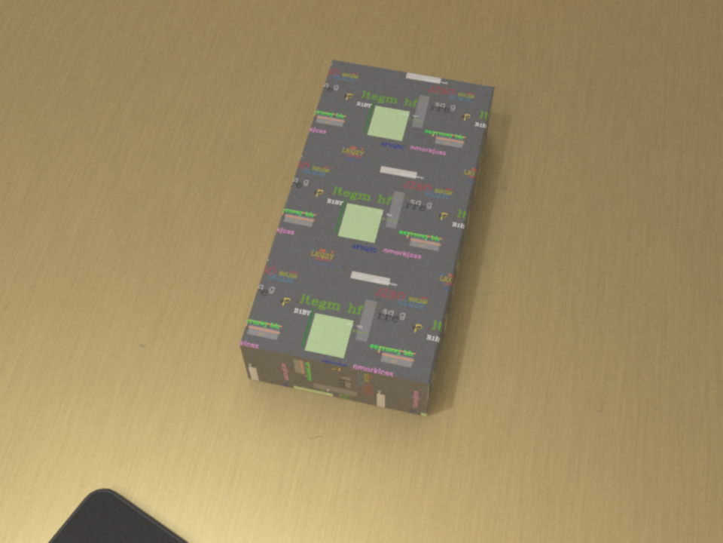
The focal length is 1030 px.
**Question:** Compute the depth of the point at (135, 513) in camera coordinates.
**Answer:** 46.3 cm

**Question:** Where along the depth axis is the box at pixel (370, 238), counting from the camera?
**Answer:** 49.8 cm

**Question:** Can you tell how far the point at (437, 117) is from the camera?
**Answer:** 53.5 cm

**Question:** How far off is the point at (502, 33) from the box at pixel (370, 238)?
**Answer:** 18.9 cm

